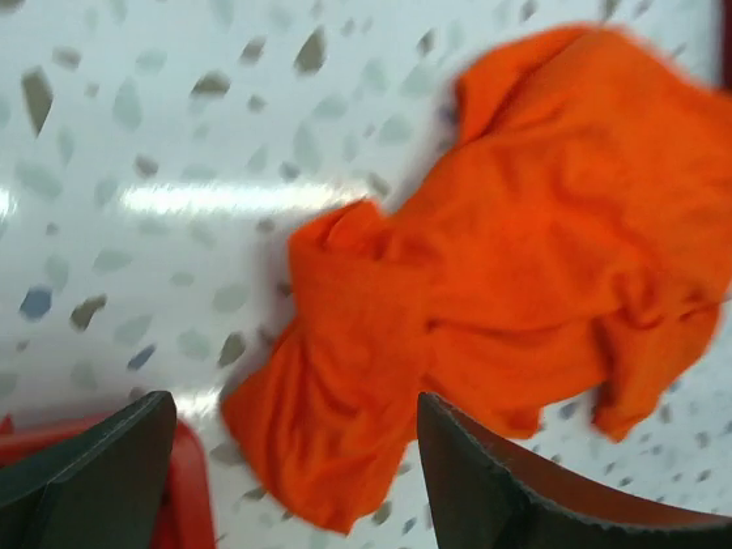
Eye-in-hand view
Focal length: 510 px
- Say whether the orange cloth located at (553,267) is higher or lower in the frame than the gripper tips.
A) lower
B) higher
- B)
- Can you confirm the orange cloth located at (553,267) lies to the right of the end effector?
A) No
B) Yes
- B)
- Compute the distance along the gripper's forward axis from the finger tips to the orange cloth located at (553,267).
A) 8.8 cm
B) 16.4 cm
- B)
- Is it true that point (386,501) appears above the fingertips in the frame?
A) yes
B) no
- B)
